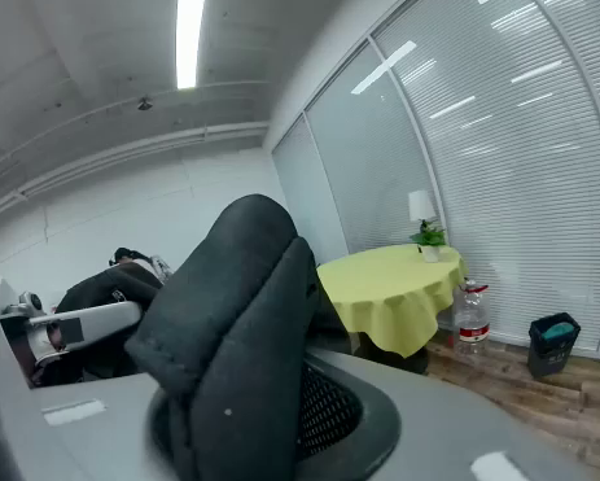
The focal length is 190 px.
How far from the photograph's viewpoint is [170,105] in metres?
2.114

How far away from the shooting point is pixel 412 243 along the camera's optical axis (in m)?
1.521

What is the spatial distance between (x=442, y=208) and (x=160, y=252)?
3350 millimetres

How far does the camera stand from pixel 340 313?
2.823 ft

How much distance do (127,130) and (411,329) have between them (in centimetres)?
387.8

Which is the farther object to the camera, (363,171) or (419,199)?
(363,171)

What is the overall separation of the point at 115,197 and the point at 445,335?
437.0 cm

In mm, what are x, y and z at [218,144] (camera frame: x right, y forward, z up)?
(-1387, 3021, 1674)

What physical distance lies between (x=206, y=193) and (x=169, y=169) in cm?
76.3

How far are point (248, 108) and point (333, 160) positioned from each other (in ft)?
6.931

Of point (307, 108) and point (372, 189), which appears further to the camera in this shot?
point (307, 108)

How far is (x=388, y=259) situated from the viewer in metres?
1.287

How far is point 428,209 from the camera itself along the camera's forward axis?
1.104 metres

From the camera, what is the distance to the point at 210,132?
8.105 ft

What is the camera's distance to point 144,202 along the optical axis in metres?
2.450

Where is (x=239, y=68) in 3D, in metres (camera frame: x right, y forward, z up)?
(-0.834, 2.239, 2.531)

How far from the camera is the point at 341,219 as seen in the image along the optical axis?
2199 millimetres

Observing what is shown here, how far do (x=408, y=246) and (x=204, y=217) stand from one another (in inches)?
107.63

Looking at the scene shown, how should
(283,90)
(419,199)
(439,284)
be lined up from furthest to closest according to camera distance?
(283,90)
(419,199)
(439,284)

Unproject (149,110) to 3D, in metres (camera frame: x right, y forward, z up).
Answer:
(-2.153, 2.086, 1.930)

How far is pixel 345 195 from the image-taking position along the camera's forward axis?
2.033 m

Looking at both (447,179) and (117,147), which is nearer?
(447,179)

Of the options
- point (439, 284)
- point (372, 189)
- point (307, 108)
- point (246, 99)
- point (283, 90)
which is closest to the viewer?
point (439, 284)
